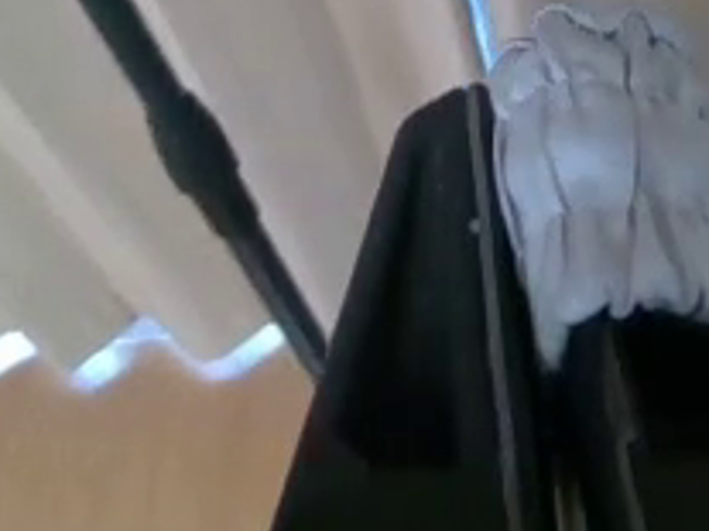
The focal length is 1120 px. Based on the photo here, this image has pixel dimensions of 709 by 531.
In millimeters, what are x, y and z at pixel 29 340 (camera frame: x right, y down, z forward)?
(-395, 88, 1392)

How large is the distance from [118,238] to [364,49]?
0.38 m

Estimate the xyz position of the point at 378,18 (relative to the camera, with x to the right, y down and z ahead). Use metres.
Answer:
(0.017, -0.191, 0.854)

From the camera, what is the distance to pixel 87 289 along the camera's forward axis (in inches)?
53.28

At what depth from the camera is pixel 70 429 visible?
143.4 cm

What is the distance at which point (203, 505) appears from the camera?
133.7cm

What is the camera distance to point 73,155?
1011mm

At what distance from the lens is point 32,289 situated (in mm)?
1321

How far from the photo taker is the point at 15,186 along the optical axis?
1.14 meters

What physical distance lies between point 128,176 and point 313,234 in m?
0.19

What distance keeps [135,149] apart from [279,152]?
0.14 metres

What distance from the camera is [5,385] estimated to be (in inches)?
58.64

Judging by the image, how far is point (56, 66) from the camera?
91.4cm

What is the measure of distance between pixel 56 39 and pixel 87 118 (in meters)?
0.10

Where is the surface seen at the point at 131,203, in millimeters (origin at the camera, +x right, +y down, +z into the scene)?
(-216, -62, 1096)

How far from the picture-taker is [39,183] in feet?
3.62
